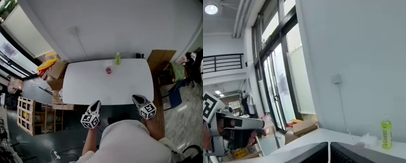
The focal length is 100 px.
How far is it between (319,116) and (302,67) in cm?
94.8

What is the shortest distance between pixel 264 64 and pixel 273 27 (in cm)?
113.8

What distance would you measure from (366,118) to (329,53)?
0.670 meters

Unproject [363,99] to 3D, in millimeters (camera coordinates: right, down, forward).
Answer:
(458, 138, 679)

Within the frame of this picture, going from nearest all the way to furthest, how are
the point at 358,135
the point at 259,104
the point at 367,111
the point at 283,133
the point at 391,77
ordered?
1. the point at 391,77
2. the point at 367,111
3. the point at 358,135
4. the point at 283,133
5. the point at 259,104

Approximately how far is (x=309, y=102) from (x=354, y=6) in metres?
1.441

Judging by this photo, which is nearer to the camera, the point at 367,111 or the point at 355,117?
the point at 367,111

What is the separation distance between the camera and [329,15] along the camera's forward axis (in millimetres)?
866

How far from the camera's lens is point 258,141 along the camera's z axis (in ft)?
3.385

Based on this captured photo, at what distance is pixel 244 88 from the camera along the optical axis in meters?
4.870

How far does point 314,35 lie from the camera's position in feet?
3.386

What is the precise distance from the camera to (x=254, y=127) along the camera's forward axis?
0.248 metres

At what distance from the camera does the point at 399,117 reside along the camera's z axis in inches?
17.83

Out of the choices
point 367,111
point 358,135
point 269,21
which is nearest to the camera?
point 367,111

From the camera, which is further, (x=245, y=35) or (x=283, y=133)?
(x=245, y=35)

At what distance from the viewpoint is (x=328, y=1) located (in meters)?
0.857

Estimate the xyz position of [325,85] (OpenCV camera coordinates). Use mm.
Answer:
(209, 34, 966)

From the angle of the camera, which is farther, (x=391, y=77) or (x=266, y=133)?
(x=266, y=133)

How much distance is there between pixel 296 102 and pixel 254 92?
8.389ft

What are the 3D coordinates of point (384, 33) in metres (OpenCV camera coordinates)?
(0.532, -0.360, 0.518)

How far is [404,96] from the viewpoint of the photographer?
43.6 centimetres

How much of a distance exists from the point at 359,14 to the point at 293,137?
1.332 m

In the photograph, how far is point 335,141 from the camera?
666mm
